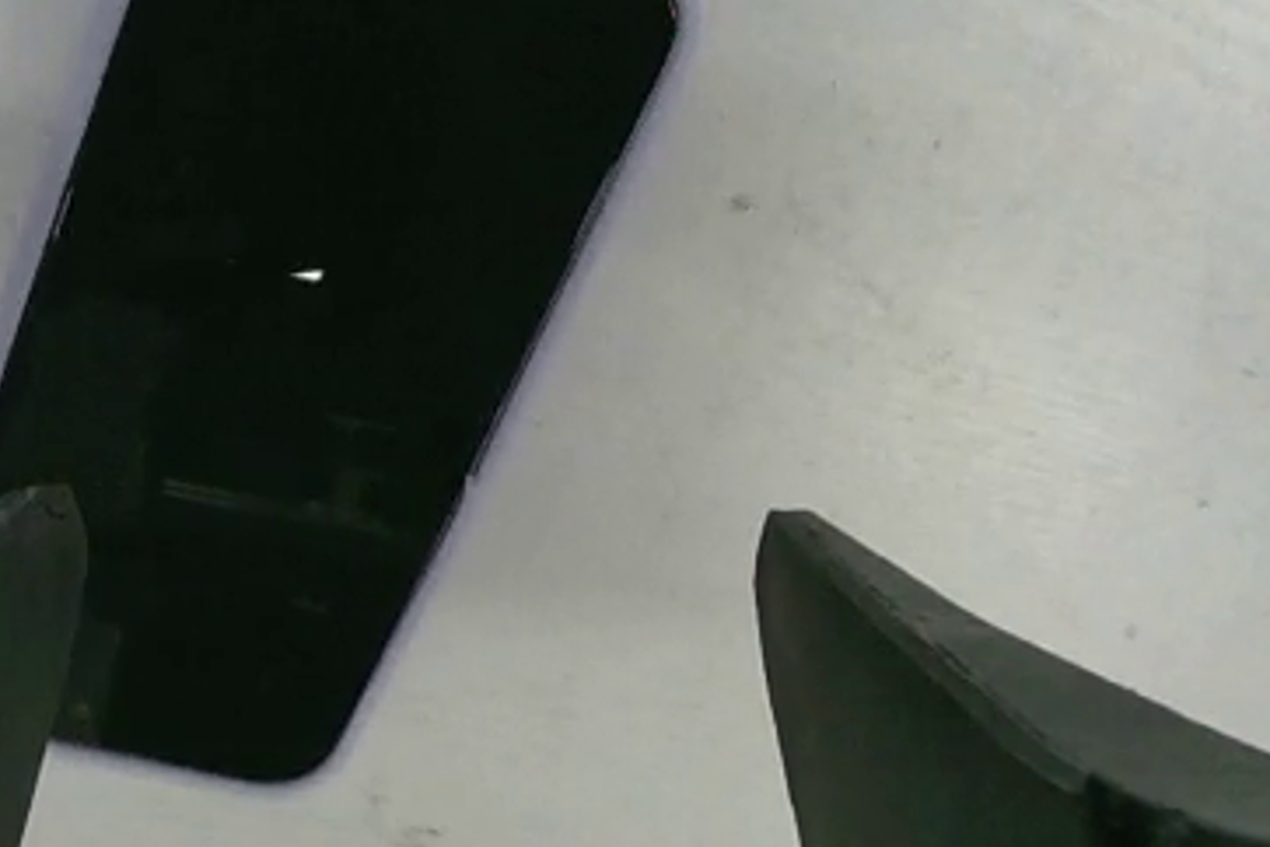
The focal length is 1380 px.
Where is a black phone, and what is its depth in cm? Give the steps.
Pixel: (383, 71)
Edge pixels: (57, 212), (502, 409)
Size in pixels = √((502 − 57)² + (409 − 212)²) = 487 px
Real size ≈ 7.3 cm
Depth = focal length × real size ÷ size in pixels = 1380 × 7.3 ÷ 487 = 20.7 cm
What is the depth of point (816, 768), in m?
0.124
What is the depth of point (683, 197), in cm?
20.9
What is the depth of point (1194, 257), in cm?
22.9
